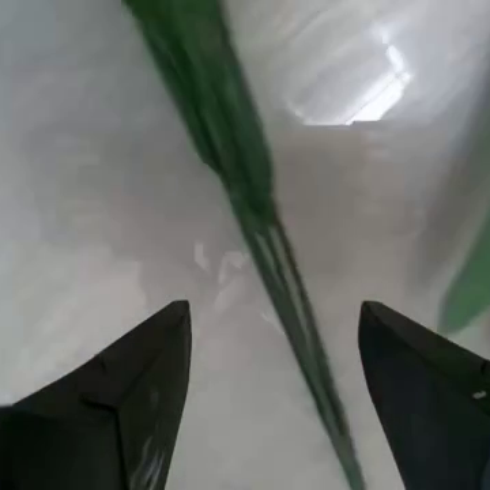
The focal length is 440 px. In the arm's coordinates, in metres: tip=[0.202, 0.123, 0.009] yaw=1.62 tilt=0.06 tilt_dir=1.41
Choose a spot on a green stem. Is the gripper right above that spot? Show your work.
Green stem: pixel (257, 233)
Where the gripper would land: (271, 296)
Gap right in the image ≈ -0.004 m
Gap up in the image ≈ 0.019 m
Image right, in the arm's axes = (cos(yaw), sin(yaw)) = (cos(1.62), sin(1.62)) = (-0.049, 0.999)
Image up, in the arm's axes = (-sin(yaw), cos(yaw)) = (-0.999, -0.049)
Move = gap right × image right + gap up × image up = -0.004 × (-0.049, 0.999) + 0.019 × (-0.999, -0.049) = (-0.019, -0.005) m
New position = tip + move = (0.202, 0.123) + (-0.019, -0.005) = (0.183, 0.118) m
Length of the move = √((-0.019)² + (-0.005)²) = 0.01965 m
Lined up (within 0.02 m)? 0.01965 < 0.02, so yes
